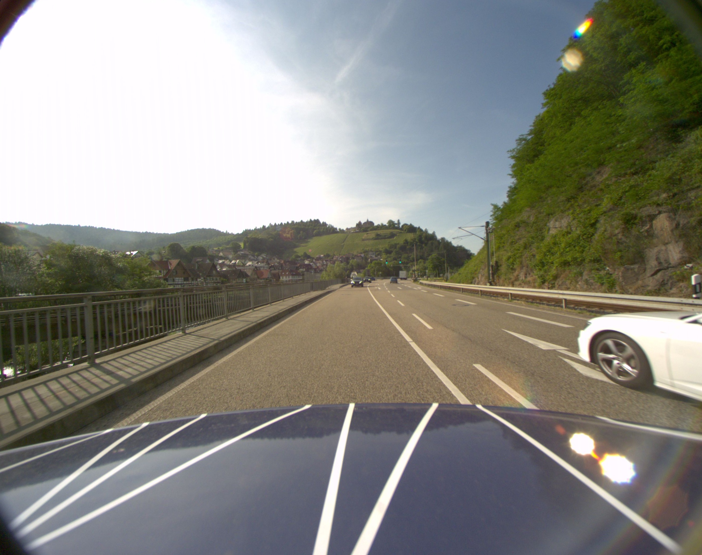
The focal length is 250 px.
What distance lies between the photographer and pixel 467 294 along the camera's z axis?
18693 millimetres

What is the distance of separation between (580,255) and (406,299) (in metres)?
12.0

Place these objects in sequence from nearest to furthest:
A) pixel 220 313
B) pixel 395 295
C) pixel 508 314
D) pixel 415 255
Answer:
pixel 220 313 < pixel 508 314 < pixel 395 295 < pixel 415 255

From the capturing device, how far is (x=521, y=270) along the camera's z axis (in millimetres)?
23453

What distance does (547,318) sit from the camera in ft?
27.8

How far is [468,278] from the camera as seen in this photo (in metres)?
38.4

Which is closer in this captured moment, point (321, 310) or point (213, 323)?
point (213, 323)

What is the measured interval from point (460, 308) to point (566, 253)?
13.1 meters

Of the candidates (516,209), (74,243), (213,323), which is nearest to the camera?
(213,323)

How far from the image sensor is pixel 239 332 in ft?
23.0

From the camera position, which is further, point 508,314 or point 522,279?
point 522,279

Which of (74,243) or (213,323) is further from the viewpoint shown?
(74,243)

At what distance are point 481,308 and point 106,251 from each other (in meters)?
55.3

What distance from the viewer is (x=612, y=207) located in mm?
15470

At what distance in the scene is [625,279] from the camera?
13.6 metres

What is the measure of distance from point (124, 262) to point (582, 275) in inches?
2449

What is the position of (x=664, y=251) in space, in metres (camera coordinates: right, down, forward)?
(15.34, -1.43, 12.12)

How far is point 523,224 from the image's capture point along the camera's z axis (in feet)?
82.7

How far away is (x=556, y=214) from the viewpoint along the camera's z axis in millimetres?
20252

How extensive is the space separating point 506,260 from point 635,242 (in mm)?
12178

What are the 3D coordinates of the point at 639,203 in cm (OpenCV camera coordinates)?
(1539, -410, 1324)

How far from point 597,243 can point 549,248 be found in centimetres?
422

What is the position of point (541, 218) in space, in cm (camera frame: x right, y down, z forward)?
(1682, -546, 2190)
